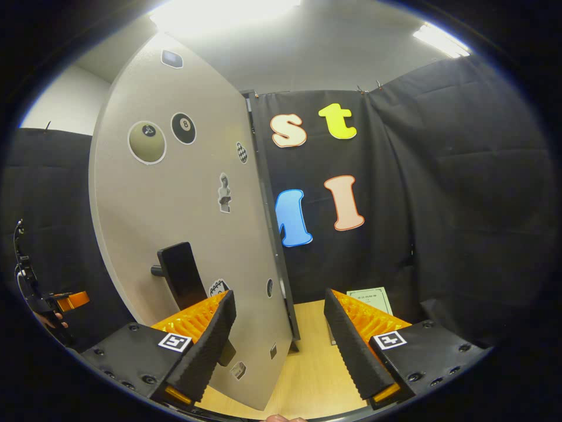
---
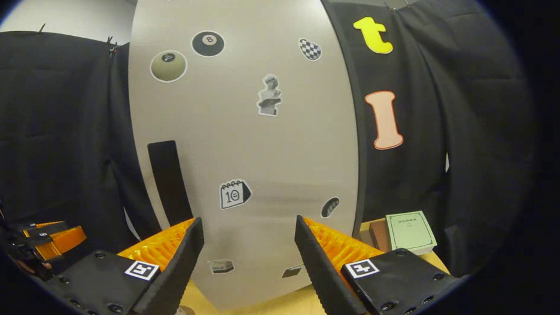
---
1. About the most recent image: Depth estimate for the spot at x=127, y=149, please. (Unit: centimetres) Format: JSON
{"estimate_cm": 66.8}
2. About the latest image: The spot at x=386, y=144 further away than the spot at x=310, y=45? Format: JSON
{"estimate": true}
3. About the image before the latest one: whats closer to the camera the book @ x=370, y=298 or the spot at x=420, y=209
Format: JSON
{"estimate": "book @ x=370, y=298"}
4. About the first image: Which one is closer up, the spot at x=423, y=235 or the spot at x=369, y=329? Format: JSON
{"estimate": "spot at x=369, y=329"}
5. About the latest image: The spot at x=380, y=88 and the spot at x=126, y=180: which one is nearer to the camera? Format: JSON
{"estimate": "spot at x=126, y=180"}
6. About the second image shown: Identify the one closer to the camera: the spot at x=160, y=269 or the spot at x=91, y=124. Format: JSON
{"estimate": "spot at x=160, y=269"}
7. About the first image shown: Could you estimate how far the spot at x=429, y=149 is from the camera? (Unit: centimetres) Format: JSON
{"estimate_cm": 63.7}
